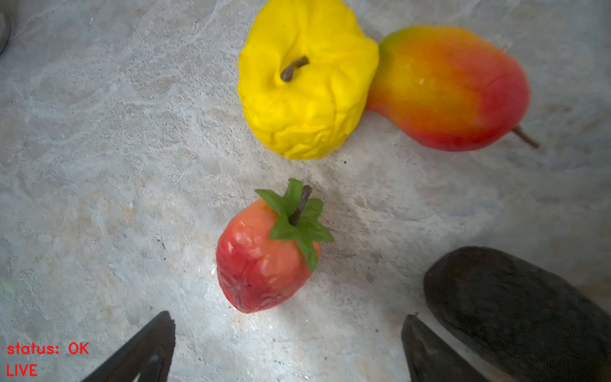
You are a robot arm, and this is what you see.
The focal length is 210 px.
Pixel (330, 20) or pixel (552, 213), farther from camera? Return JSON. {"estimate": "pixel (552, 213)"}
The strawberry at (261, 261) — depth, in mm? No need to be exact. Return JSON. {"estimate_mm": 104}
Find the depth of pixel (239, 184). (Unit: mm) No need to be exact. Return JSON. {"estimate_mm": 158}
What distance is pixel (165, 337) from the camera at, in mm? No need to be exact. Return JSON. {"estimate_mm": 85}
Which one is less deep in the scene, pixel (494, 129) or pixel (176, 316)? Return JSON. {"estimate": "pixel (494, 129)"}
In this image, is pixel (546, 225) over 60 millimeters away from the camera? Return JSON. {"estimate": true}
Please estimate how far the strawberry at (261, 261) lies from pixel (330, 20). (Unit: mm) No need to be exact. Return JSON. {"estimate_mm": 108}
